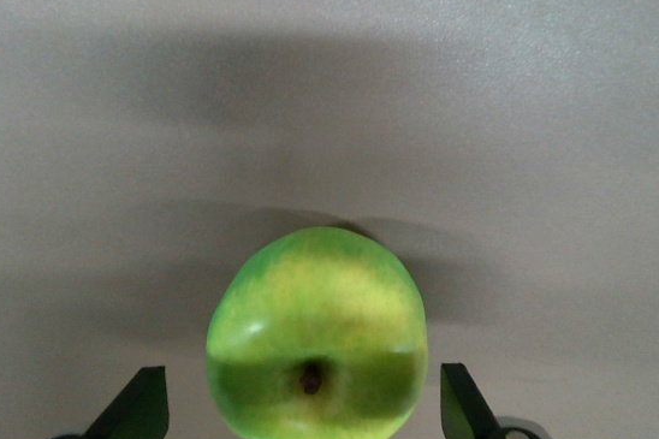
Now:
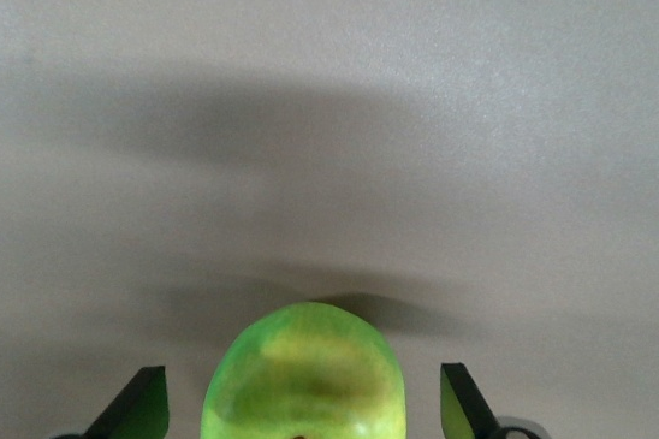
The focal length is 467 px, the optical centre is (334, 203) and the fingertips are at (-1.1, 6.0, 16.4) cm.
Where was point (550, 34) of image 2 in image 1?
out of view
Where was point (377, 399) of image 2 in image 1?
[394, 322]
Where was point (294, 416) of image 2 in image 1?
[303, 343]
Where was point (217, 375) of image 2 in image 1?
[219, 304]
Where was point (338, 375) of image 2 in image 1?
[350, 297]
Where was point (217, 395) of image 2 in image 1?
[219, 324]
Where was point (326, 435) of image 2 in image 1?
[340, 362]
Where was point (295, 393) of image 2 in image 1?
[303, 317]
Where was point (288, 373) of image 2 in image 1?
[294, 297]
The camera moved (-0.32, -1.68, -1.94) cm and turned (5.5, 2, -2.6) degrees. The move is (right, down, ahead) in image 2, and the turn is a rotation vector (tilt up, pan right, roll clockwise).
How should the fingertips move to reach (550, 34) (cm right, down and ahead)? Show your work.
Match in image 1: out of view, so can't triangulate
Depth ≈ 18.5 cm
Right of the camera = (x − centre x) × depth / focal length = (550 − 334) × 18.5 / 467 = 8.6 cm
Down from the camera = (y − centre y) × depth / focal length = (34 − 203) × 18.5 / 467 = -6.7 cm
Offset = (right, down, depth) − fingertips = (8.6, -6.7, 18.5) − (-1.1, 6.0, 16.4) = (9.7, -12.7, 2.1) cm
Between the fingers? no
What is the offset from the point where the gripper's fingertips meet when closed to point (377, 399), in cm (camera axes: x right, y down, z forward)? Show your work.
Match in image 1: (394, 322)
Lens distortion: small
With the camera's turn undone = (394, 322) rotated by (-5.5, -2, 2.6) degrees = (372, 373)
Disparity in y = 373 − 399 = -26 px
Pixels from centre = 373 − 203 = 170 px
Depth = (focal length × move down − pixels from centre × move ahead) / disparity = (467 × (-1.68) − 170 × (-1.94)) / (-26) = (-784.56 − (-329.8)) / (-26) = -454.76 / (-26) = 17.5 cm
Right of the camera = (x − centre x) × depth / focal length = (377 − 334) × 17.5 / 467 = 1.6 cm
Down from the camera = (y − centre y) × depth / focal length = (399 − 203) × 17.5 / 467 = 7.3 cm
Offset = (right, down, depth) − fingertips = (1.6, 7.3, 17.5) − (-1.1, 6.0, 16.4) = (2.7, 1.3, 1.1) cm
Between the fingers? maybe
